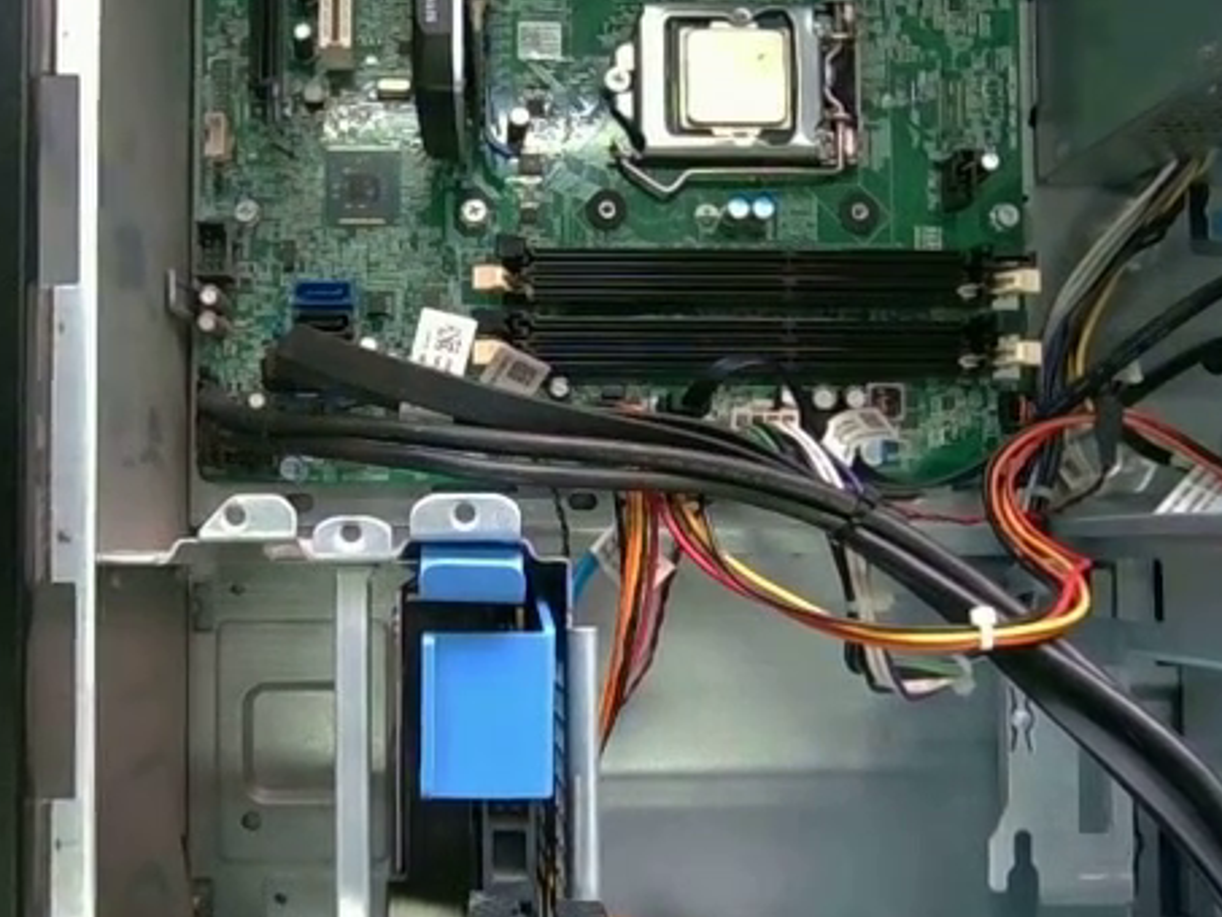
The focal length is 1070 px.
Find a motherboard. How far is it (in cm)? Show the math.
Location: (573, 130)
Endpoints: (195, 169), (1026, 169)
Apparent span = 1026 - 195 = 831 px
Actual span ~ 24.6 cm
Distance = focal length * actual span / apparent span = 1070 * 24.6 / 831 = 31.7 cm
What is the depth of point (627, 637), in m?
0.254
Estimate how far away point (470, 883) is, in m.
0.167
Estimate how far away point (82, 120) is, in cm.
15.9
